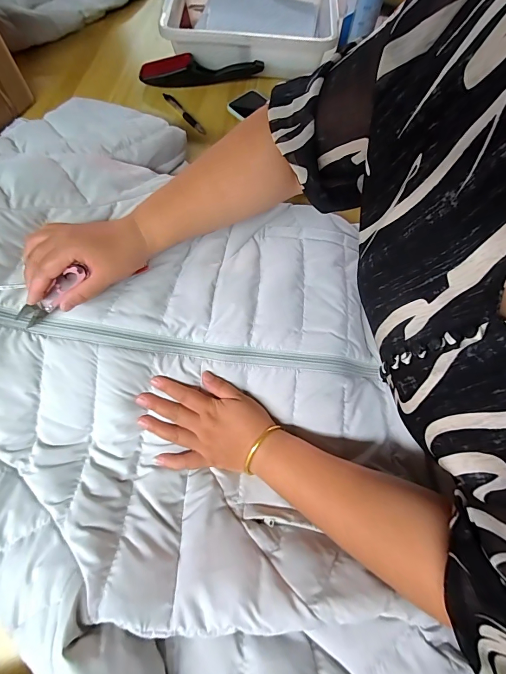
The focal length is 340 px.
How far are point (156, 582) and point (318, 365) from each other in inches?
10.12

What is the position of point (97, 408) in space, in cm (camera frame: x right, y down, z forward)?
(-16.9, 7.3, 37.2)

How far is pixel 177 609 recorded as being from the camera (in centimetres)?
30.3

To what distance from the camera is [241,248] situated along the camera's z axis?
43.0cm

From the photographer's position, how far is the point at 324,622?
12.02 inches

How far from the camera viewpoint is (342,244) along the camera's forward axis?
455mm

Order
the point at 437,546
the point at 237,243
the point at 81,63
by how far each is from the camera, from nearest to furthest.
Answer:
1. the point at 437,546
2. the point at 237,243
3. the point at 81,63

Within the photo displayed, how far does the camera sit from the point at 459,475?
0.810 ft

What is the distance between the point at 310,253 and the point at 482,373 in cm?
26.5

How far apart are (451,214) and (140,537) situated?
0.378 m

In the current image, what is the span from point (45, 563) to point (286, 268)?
37.7 centimetres

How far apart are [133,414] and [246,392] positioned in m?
0.129

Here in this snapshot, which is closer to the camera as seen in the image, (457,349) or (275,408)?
(457,349)

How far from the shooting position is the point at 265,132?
301 millimetres

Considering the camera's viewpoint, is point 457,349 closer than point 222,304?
Yes

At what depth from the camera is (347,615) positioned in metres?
0.304

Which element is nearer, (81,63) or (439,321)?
(439,321)

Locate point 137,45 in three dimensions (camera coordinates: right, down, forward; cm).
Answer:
(-25.6, -64.5, 68.0)

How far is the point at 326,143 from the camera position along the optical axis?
0.928 ft

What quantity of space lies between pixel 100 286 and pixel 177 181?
0.136 m

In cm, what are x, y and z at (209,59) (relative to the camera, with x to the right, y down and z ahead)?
(-8.6, -55.0, 61.4)

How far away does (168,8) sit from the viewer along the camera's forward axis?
2.053ft

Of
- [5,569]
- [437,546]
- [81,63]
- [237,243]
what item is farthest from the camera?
[81,63]
